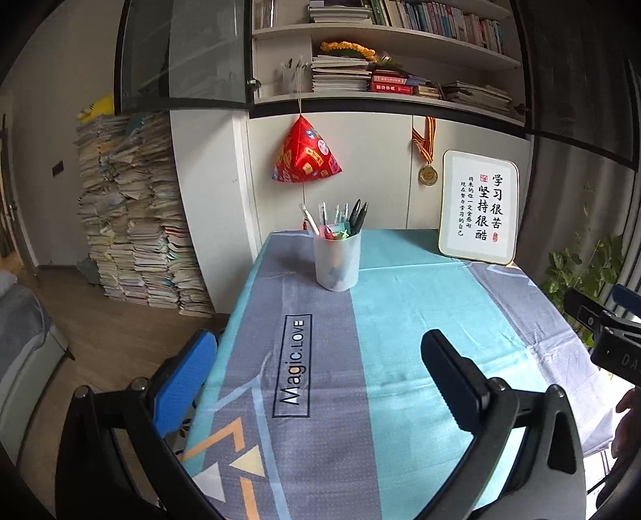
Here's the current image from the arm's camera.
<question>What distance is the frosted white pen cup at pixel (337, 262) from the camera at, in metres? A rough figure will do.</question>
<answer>0.37</answer>
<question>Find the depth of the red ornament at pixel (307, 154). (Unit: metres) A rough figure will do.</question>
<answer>0.58</answer>
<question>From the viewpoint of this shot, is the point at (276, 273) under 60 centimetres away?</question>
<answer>Yes</answer>
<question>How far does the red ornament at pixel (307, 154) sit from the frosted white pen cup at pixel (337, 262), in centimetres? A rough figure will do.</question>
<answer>34</answer>
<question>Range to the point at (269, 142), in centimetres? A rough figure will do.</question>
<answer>69</answer>
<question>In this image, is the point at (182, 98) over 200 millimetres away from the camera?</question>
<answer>Yes</answer>
